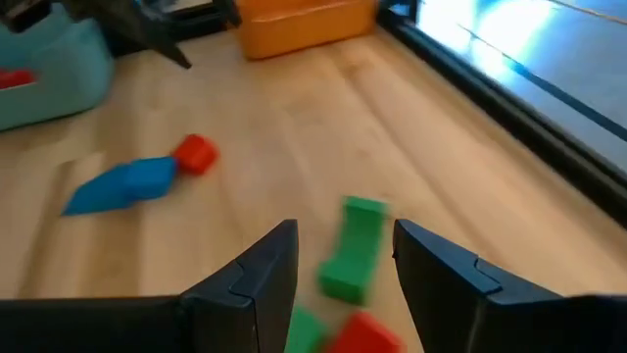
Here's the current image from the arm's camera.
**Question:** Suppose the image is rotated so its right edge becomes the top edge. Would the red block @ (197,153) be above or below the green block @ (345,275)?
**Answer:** Below

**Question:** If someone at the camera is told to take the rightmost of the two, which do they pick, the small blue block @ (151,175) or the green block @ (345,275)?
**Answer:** The green block

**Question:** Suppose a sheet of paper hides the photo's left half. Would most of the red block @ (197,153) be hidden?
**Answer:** Yes

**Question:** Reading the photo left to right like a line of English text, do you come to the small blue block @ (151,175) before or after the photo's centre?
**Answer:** Before

